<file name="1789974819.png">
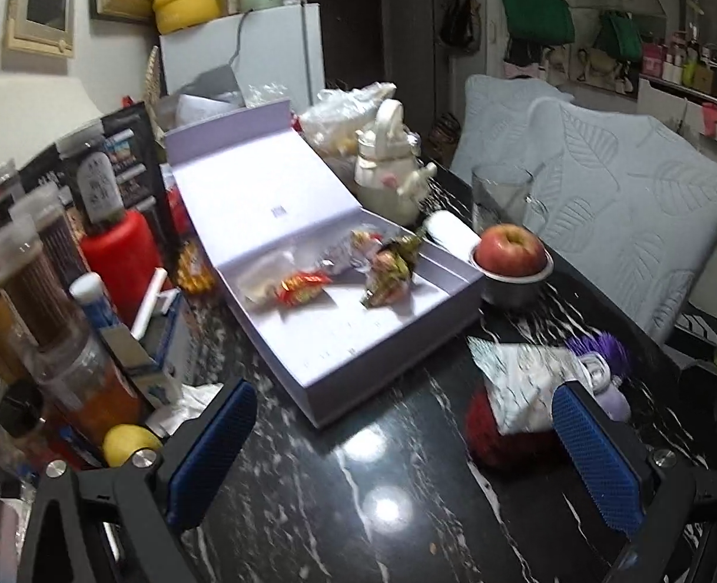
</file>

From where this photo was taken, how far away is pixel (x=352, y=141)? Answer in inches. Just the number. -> 23.4
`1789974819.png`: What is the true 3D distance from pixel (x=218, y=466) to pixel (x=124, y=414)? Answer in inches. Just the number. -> 11.1
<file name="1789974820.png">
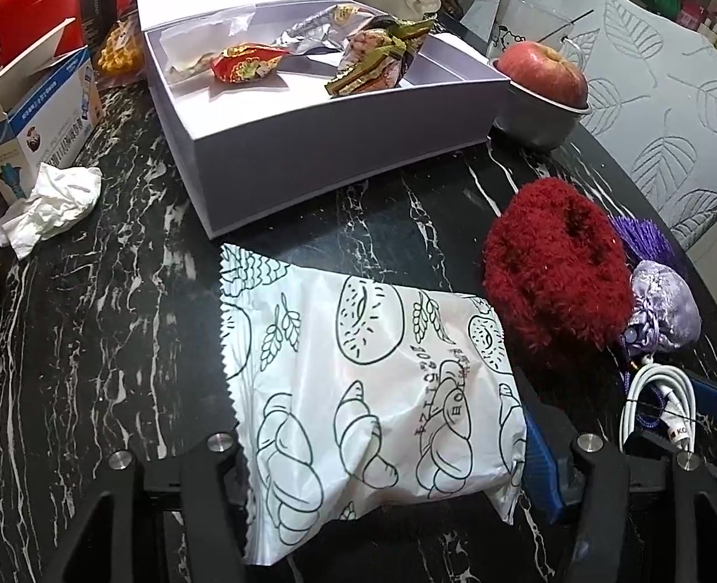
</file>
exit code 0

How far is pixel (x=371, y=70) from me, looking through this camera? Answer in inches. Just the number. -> 9.4
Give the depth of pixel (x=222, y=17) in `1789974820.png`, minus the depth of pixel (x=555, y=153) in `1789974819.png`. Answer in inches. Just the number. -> -13.3
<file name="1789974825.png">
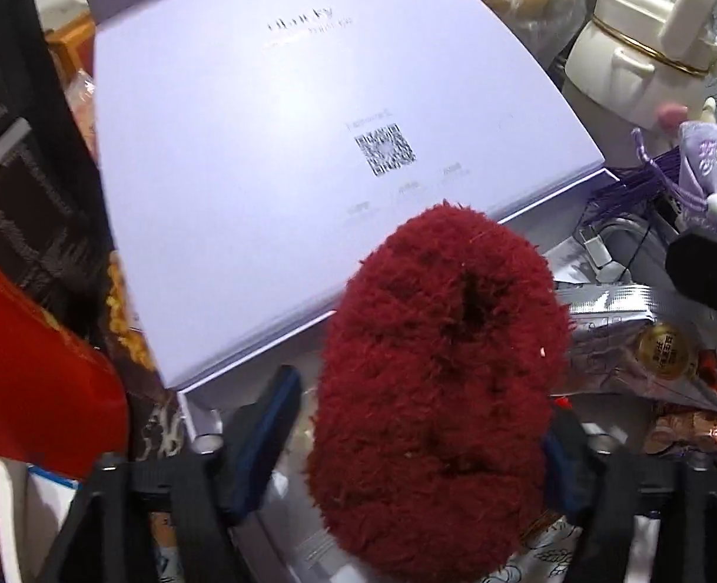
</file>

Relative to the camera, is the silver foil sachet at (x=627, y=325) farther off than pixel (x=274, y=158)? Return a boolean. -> False
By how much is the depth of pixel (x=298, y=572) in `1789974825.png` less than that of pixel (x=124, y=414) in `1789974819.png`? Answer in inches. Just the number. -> 6.6
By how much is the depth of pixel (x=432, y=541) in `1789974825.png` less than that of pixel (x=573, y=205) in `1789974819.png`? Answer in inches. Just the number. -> 18.7
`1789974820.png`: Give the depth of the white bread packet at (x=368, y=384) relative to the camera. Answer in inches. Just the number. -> 3.1
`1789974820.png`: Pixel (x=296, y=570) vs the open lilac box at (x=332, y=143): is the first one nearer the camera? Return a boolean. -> True
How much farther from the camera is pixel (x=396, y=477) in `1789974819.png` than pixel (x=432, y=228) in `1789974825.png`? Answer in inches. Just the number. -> 6.7
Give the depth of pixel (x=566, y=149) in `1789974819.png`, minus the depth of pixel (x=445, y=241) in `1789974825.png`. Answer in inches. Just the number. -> 17.8
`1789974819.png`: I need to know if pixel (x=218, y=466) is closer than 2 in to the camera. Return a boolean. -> False
